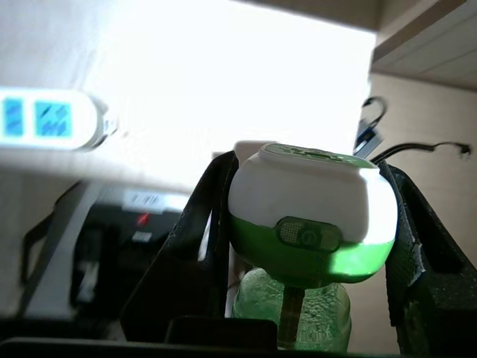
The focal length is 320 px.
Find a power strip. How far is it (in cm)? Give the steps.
Position in the image: (10, 117)
Endpoints: (35, 148), (38, 89)
Size in the image = √((38 - 35)² + (148 - 89)²) = 59 px
Physical size ≈ 5.5 cm
Distance = focal length · physical size / size in the image = 320 · 5.5 / 59 = 29.8 cm
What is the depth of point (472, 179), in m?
1.290
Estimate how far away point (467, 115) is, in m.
1.262
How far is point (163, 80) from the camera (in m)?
0.334
